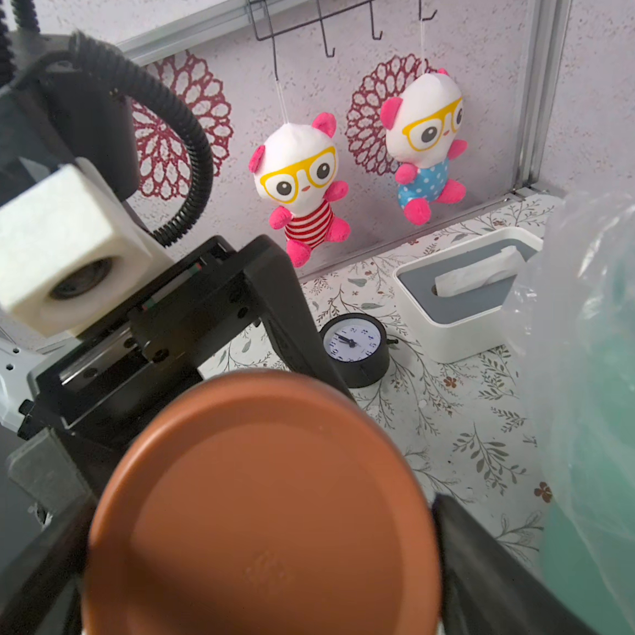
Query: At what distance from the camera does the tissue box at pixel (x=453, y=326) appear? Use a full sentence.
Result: The range from the camera to the tissue box at pixel (x=453, y=326) is 412 mm.
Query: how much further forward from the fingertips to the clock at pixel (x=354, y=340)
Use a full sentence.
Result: The along-axis distance from the fingertips to the clock at pixel (x=354, y=340) works out to 339 mm.
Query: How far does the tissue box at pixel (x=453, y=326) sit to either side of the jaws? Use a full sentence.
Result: The lateral shift required before the jaws line up with the tissue box at pixel (x=453, y=326) is 208 mm to the right.
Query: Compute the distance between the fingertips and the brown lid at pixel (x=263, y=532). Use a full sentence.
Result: Measured from the fingertips, the brown lid at pixel (x=263, y=532) is 13 mm away.
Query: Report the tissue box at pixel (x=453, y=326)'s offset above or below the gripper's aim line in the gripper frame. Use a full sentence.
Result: The up/down offset of the tissue box at pixel (x=453, y=326) from the tool axis, in gripper coordinates, is 112 mm down.
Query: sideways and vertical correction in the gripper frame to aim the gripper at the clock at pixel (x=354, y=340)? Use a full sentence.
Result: The alignment correction needed for the clock at pixel (x=354, y=340) in the end effector's frame is 111 mm to the right and 152 mm down.
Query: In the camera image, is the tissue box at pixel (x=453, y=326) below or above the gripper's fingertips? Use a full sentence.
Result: In the camera image, the tissue box at pixel (x=453, y=326) is above the gripper's fingertips.
